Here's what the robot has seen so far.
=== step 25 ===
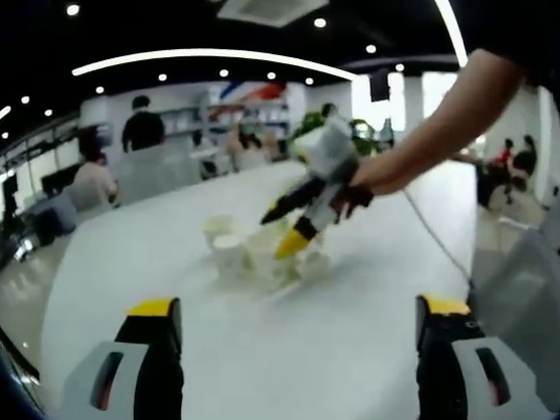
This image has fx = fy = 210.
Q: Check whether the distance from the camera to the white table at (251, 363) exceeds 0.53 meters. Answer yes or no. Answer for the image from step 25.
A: No
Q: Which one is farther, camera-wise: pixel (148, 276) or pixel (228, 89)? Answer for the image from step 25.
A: Pixel (228, 89)
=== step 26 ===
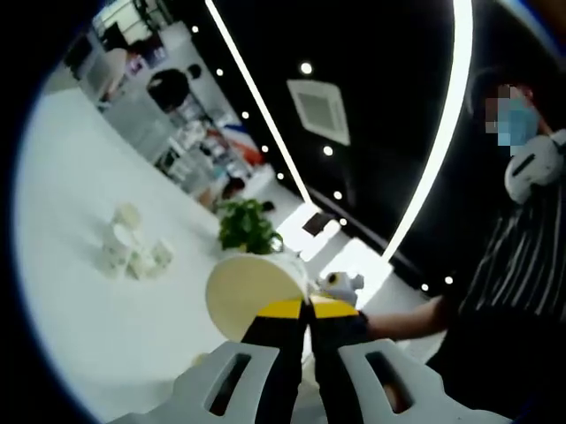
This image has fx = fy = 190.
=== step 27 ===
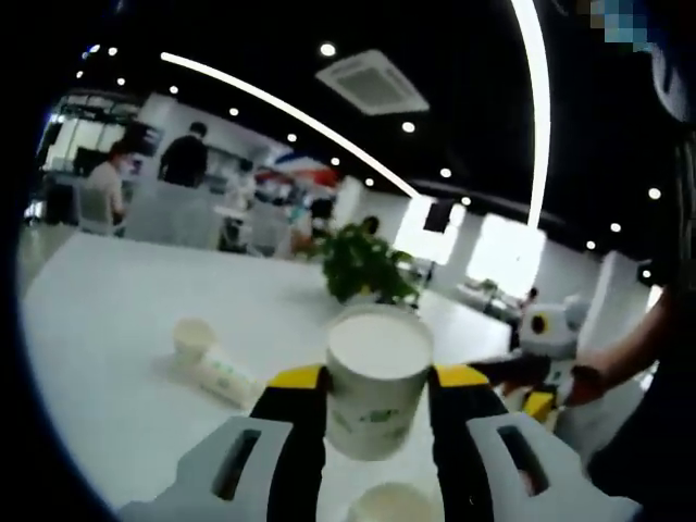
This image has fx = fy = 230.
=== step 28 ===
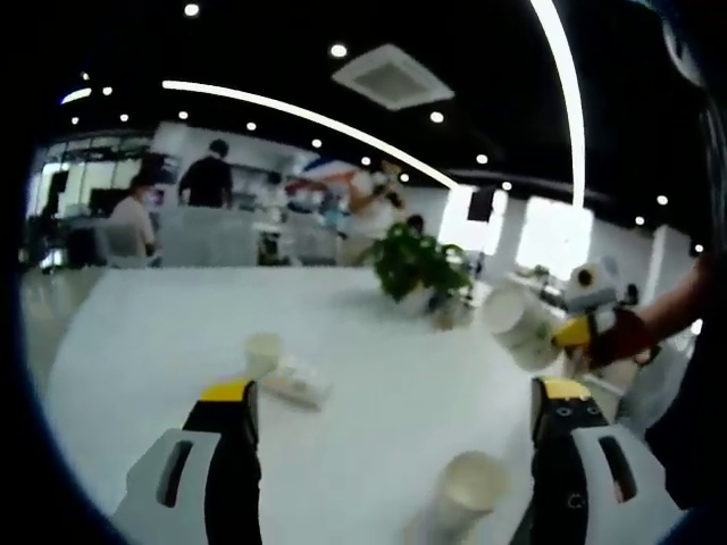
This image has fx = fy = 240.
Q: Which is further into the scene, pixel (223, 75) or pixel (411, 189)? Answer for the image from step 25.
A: Pixel (223, 75)
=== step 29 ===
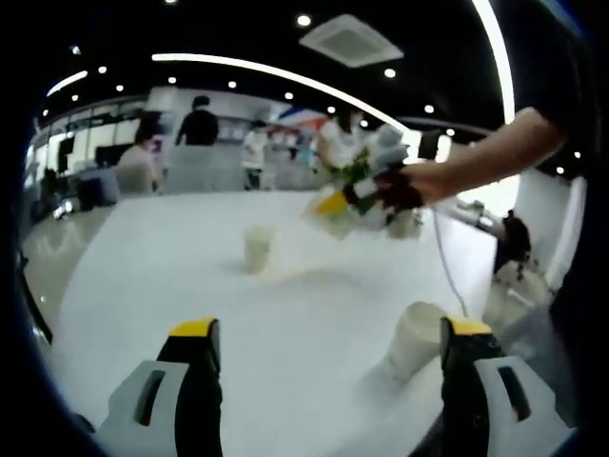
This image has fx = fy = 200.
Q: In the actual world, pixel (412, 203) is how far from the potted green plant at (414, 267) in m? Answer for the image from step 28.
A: 5.81 meters
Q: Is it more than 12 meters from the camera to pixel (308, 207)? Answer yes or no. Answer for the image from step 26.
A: No
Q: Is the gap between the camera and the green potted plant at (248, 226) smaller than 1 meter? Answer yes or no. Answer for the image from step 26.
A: Yes
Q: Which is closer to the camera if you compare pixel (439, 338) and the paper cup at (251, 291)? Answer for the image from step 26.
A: The paper cup at (251, 291)
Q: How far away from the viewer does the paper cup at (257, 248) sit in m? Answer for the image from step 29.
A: 0.38 meters
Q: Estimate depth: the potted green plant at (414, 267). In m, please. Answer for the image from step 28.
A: 0.75 meters
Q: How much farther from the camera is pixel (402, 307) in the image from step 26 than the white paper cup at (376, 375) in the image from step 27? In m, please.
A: 4.31 meters
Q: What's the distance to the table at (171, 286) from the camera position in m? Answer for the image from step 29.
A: 0.29 meters
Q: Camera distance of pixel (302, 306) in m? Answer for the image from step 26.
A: 0.10 meters
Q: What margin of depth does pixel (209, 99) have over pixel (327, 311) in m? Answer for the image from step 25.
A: 4.18 meters
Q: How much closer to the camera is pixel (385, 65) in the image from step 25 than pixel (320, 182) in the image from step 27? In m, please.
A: 1.82 meters
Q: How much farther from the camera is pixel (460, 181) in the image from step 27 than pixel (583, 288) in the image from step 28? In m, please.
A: 4.26 meters
